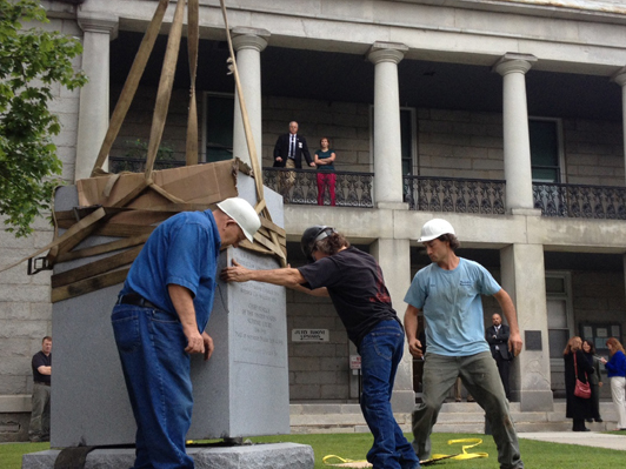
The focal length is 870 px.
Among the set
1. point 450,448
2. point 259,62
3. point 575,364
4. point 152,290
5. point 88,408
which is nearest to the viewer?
point 152,290

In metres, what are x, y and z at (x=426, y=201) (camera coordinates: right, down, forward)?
(2.71, -0.79, 20.77)

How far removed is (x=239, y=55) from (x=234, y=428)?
13.8m

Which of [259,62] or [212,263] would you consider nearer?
[212,263]

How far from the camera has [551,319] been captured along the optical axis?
77.8 ft

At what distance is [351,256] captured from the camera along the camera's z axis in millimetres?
6067

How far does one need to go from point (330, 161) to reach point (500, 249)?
4.47 m

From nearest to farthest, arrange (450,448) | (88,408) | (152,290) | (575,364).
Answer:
(152,290) < (88,408) < (450,448) < (575,364)

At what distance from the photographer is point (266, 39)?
61.2ft

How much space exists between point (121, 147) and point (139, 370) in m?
16.3

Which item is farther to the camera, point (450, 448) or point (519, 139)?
point (519, 139)

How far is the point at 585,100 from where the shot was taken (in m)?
23.1

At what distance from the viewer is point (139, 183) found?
6.00m

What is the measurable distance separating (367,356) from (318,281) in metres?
0.62

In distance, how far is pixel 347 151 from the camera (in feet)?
74.4

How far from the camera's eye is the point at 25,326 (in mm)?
16433

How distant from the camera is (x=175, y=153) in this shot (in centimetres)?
2089

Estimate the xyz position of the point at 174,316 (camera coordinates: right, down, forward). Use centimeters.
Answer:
(-80, 48, 505)

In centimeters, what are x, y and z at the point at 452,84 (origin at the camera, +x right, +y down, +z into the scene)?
(351, -378, 2192)

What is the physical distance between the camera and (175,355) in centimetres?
501

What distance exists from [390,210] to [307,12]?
15.2 feet

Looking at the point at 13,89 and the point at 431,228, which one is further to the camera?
the point at 13,89

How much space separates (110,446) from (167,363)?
4.33 feet
